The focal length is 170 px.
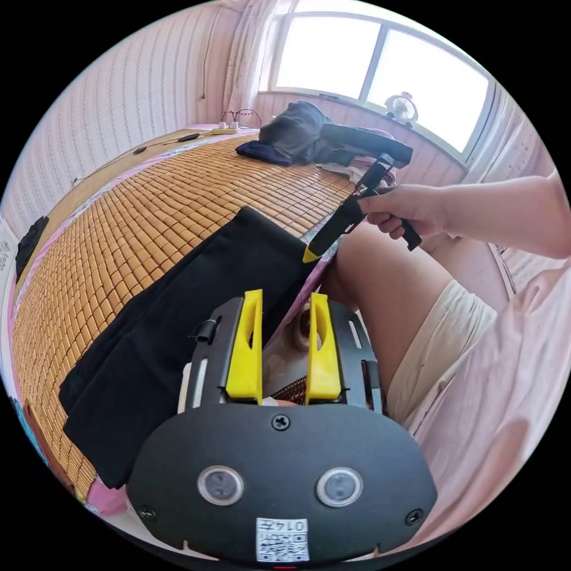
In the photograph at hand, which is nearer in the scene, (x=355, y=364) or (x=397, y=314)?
(x=355, y=364)

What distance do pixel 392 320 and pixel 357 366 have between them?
0.20 m

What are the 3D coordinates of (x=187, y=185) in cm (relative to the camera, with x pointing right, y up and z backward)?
(-30.4, 31.5, -38.8)

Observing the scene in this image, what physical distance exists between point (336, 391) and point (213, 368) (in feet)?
0.18

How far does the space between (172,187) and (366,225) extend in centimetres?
55.6

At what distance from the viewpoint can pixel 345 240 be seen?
34.6cm

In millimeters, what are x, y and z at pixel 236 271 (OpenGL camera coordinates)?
(-80, 30, -247)

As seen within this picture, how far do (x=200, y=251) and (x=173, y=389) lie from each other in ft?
0.68

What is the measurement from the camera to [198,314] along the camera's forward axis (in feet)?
0.70

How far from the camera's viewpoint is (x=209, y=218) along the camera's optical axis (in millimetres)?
325

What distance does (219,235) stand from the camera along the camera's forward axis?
0.26 m

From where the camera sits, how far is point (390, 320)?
0.740ft

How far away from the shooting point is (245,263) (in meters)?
0.25

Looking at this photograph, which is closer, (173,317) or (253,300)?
(253,300)

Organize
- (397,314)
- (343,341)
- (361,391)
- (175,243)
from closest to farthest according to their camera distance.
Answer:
(361,391) → (343,341) → (397,314) → (175,243)

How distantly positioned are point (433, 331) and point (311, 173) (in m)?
0.58

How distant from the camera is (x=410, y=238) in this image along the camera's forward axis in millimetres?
187

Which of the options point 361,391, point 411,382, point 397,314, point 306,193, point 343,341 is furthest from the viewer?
point 306,193

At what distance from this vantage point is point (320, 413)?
4.8 centimetres

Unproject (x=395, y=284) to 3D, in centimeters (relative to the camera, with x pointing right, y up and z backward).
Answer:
(16.7, 1.0, -22.9)

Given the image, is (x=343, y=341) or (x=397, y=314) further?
(x=397, y=314)

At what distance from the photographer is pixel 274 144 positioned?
19.61 inches

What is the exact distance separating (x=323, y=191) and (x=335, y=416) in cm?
53.3
